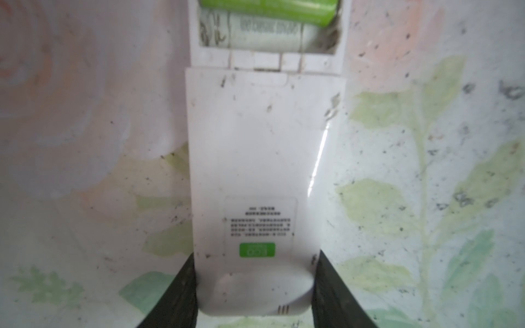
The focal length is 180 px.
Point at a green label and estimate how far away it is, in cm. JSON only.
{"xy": [250, 249], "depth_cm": 7.5}
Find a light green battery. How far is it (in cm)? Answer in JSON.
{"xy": [312, 11], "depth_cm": 6.5}
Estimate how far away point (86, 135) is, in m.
0.08
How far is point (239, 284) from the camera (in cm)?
7.9
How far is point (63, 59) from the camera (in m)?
0.07
